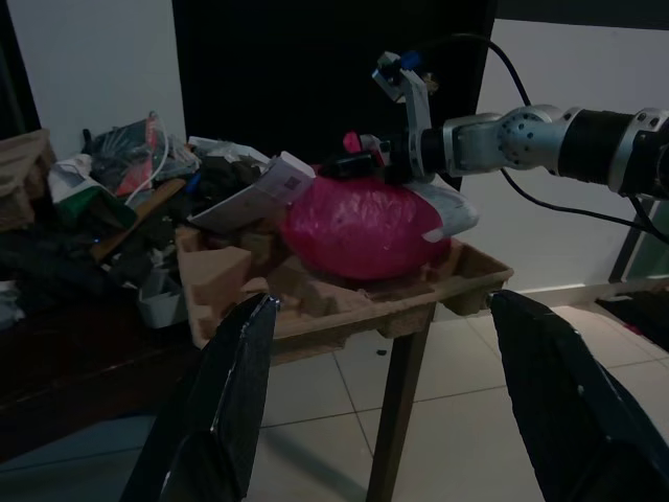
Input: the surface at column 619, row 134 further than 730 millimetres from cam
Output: no
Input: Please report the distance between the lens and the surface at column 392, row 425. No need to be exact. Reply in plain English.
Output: The surface at column 392, row 425 is at a depth of 704 millimetres.
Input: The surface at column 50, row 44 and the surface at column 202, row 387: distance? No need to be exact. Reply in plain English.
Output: distance from the surface at column 50, row 44 to the surface at column 202, row 387 is roughly 1101 millimetres
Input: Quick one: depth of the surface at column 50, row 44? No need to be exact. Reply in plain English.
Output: Along the camera's viewing axis, the surface at column 50, row 44 is 888 millimetres out.
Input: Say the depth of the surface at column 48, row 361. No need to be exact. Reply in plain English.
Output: The surface at column 48, row 361 has a depth from the camera of 387 millimetres.
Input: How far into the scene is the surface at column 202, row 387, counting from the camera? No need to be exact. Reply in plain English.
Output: Along the camera's viewing axis, the surface at column 202, row 387 is 72 millimetres out.
